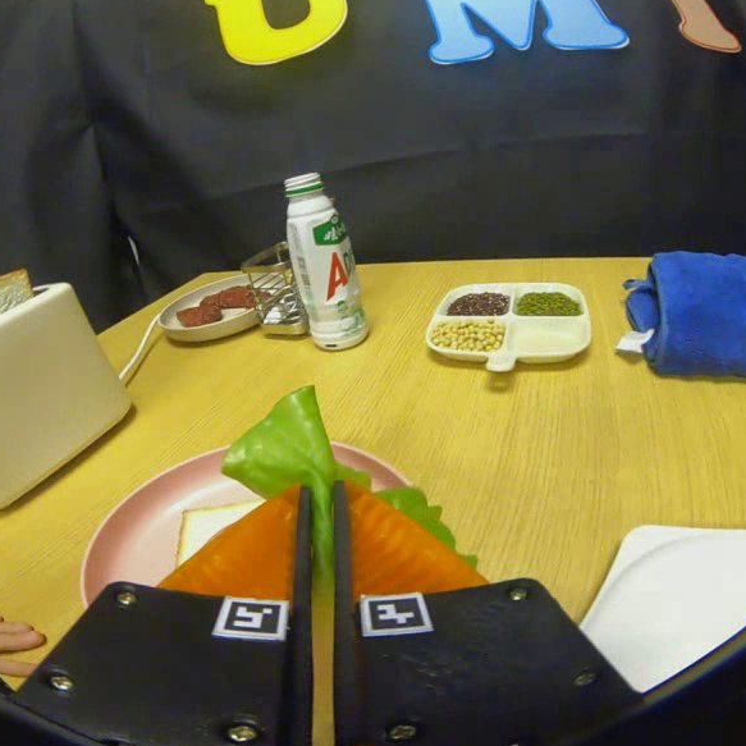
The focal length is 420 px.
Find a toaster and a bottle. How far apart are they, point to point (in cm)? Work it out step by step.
Toaster: pixel (9, 396), depth ≈ 27.2 cm
Bottle: pixel (316, 232), depth ≈ 39.1 cm
Gap across the image ≈ 30.6 cm
Depth gap = 39.1 − 27.2 = 11.9 cm
Straight-line distance = √(gap across the image² + depth gap²) = √(30.6² + 11.9²) = 32.8 cm
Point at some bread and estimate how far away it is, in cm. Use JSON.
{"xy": [3, 293], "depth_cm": 29.4}
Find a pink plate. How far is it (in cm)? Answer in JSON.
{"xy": [134, 543], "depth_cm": 20.6}
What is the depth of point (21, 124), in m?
0.74
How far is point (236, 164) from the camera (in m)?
0.81
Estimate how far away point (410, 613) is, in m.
0.06
